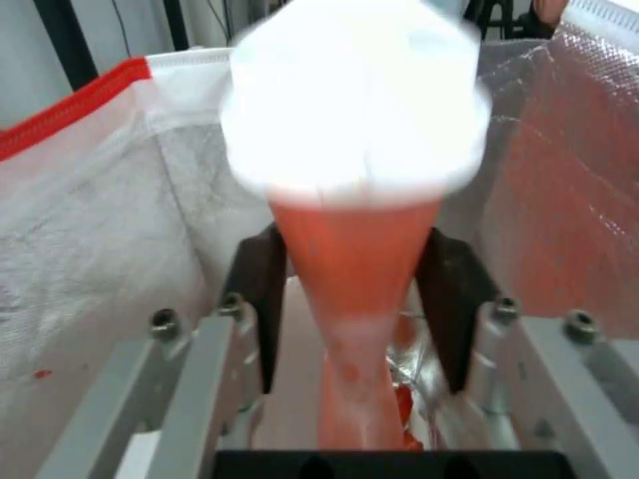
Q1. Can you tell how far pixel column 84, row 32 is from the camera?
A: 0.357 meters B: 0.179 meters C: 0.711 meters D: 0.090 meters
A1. C

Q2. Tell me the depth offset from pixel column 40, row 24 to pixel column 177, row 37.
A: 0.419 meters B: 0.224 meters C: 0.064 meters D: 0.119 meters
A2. A

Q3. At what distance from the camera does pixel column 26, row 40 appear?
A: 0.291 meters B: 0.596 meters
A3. B

